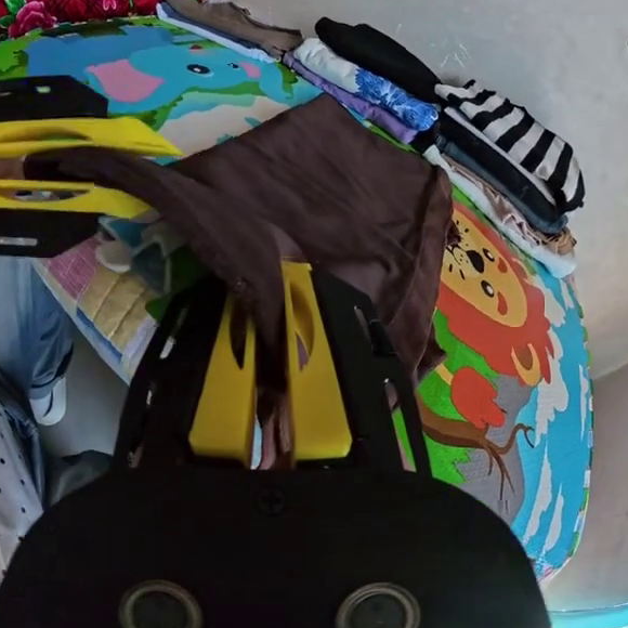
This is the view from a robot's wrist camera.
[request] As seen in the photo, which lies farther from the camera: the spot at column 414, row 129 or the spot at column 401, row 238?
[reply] The spot at column 414, row 129
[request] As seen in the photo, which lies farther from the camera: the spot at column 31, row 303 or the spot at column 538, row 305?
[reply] The spot at column 538, row 305
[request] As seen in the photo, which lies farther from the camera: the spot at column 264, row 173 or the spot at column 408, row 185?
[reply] The spot at column 408, row 185
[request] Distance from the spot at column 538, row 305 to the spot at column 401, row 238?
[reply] 47.5 centimetres
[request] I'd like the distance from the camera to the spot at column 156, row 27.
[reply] 63.5 centimetres
